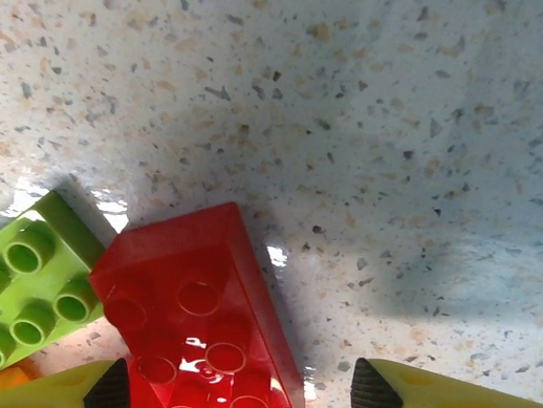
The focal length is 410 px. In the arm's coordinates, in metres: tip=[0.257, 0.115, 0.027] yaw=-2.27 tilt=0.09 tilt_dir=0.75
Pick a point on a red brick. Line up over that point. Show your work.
Red brick: at (201, 348)
Going straight down, the gripper lands at: (240, 379)
Gap right in the image ≈ -0.008 m
Gap up in the image ≈ 0.008 m
Image right, in the arm's axes = (cos(yaw), sin(yaw)) = (cos(-2.27), sin(-2.27)) = (-0.644, -0.765)
Image up, in the arm's axes = (-sin(yaw), cos(yaw)) = (0.765, -0.644)
Move = gap right × image right + gap up × image up = -0.008 × (-0.644, -0.765) + 0.008 × (0.765, -0.644) = (0.011, 0.001) m
New position = tip + move = (0.257, 0.115) + (0.011, 0.001) = (0.268, 0.116) m
Distance to move = √(0.011² + 0.001²) = 0.011 m
Lined up to begin with (within 0.02 m)? 0.011 < 0.02, so yes
